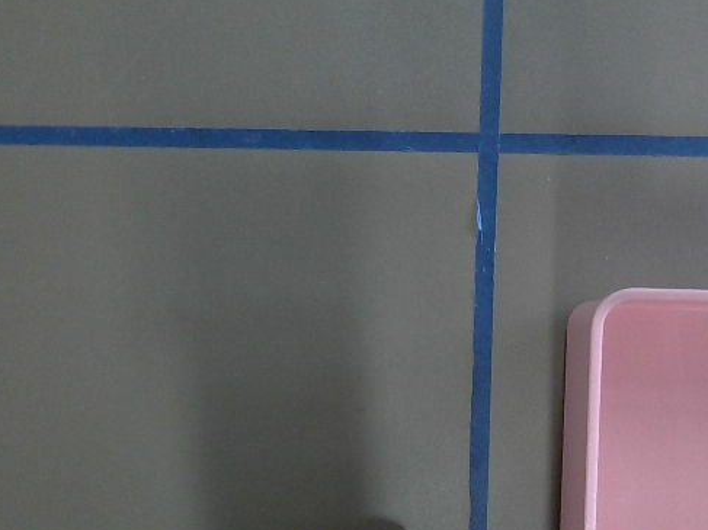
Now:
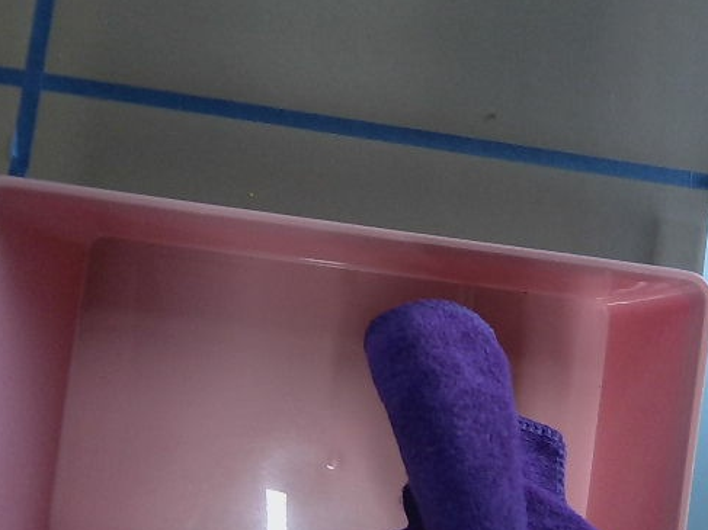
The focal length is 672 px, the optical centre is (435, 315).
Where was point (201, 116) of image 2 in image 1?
[672, 159]
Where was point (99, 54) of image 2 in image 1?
[556, 104]
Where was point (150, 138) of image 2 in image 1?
[620, 191]
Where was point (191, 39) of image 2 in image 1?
[654, 73]
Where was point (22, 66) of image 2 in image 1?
[476, 128]
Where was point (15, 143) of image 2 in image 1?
[479, 215]
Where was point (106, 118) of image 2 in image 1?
[571, 175]
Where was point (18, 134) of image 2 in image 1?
[480, 205]
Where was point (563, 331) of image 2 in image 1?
out of view
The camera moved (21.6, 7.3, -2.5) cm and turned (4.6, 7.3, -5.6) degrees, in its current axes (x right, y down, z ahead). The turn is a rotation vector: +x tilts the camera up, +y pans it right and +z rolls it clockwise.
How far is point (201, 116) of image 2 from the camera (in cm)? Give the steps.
Same point in image 1: (672, 159)
Lens distortion: small
Without the rotation = (672, 159) rotated by (-4.6, -7.3, 5.6) degrees = (588, 238)
Disparity in x = 588 − 201 = 387 px
Pixels from centre = 588 − 435 = 153 px
Depth = (focal length × move right − pixels from centre × move ahead) / disparity = (672 × 21.6 − 153 × (-2.5)) / 387 = (14515.2 − (-382.5)) / 387 = 14897.7 / 387 = 38.5 cm
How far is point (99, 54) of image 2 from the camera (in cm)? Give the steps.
Same point in image 1: (556, 104)
Lens distortion: small
Without the rotation = (556, 104) rotated by (-4.6, -7.3, 5.6) degrees = (484, 173)
Disparity in x = 484 − 99 = 385 px
Pixels from centre = 484 − 435 = 49 px
Depth = (focal length × move right − pixels from centre × move ahead) / disparity = (672 × 21.6 − 49 × (-2.5)) / 385 = (14515.2 − (-122.5)) / 385 = 14637.7 / 385 = 38.0 cm
